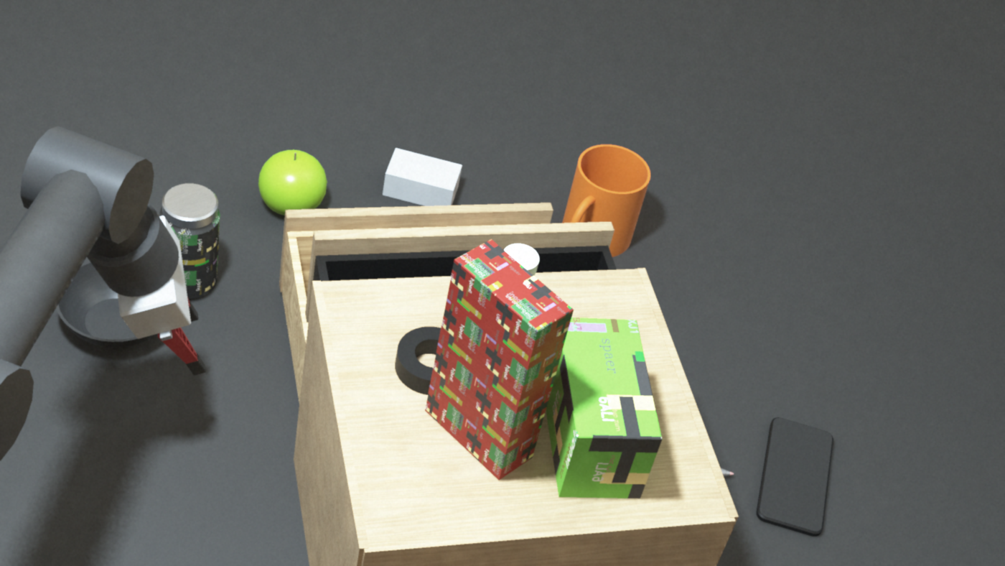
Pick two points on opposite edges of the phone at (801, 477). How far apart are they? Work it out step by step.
True size ≈ 7.1 cm
Edge pixels: (762, 471), (827, 482)
Apparent size = sqrt((827 - 762)^2 + (482 - 471)^2) = 66 px
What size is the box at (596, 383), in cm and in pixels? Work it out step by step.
True size ≈ 14.9 cm
Edge pixels: (587, 318), (614, 498)
Apparent size = sqrt((614 - 587)^2 + (498 - 318)^2) = 182 px
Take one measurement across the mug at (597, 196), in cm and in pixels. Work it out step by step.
True size ≈ 8.4 cm
Edge pixels: (571, 188), (640, 209)
Apparent size = sqrt((640 - 571)^2 + (209 - 188)^2) = 72 px
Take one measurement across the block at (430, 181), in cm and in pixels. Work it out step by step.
True size ≈ 8.6 cm
Edge pixels: (387, 170), (457, 189)
Apparent size = sqrt((457 - 387)^2 + (189 - 170)^2) = 73 px
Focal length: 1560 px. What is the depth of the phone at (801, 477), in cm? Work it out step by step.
Distance from the camera = focal length * true size / apparent size = 1560 * 7.1 / 66 = 167.8 cm
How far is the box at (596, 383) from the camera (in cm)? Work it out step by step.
Distance from the camera = focal length * true size / apparent size = 1560 * 14.9 / 182 = 127.7 cm
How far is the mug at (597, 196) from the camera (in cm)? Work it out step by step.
Distance from the camera = focal length * true size / apparent size = 1560 * 8.4 / 72 = 182.0 cm
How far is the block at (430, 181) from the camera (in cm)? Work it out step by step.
Distance from the camera = focal length * true size / apparent size = 1560 * 8.6 / 73 = 183.8 cm
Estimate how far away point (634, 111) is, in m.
2.054
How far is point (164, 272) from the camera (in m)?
1.358
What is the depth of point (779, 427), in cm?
169.2
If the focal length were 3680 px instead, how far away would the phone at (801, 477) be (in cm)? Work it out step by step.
Distance from the camera = focal length * true size / apparent size = 3680 * 7.1 / 66 = 395.9 cm
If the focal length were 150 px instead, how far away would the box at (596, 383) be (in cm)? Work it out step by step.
Distance from the camera = focal length * true size / apparent size = 150 * 14.9 / 182 = 12.3 cm
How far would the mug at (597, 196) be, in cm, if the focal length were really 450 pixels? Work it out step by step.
Distance from the camera = focal length * true size / apparent size = 450 * 8.4 / 72 = 52.5 cm
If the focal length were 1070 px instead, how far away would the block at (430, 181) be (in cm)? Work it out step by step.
Distance from the camera = focal length * true size / apparent size = 1070 * 8.6 / 73 = 126.1 cm
